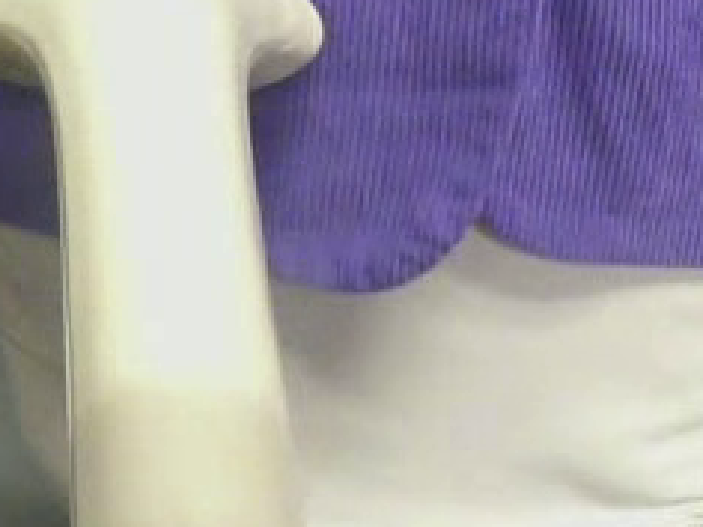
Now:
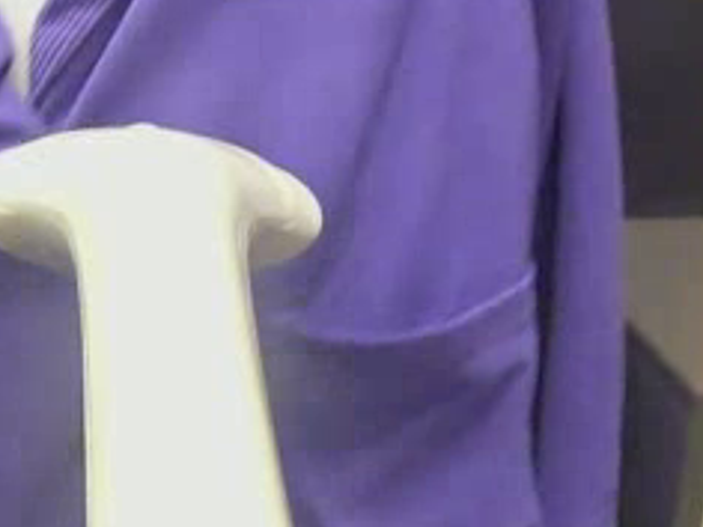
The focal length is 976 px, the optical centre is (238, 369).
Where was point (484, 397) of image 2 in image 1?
out of view
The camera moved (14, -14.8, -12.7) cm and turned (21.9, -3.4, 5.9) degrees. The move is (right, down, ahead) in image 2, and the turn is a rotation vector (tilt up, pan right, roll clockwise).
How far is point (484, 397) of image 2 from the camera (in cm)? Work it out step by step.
Same point in image 1: out of view, so can't triangulate
Depth by eye ≈ 39.2 cm
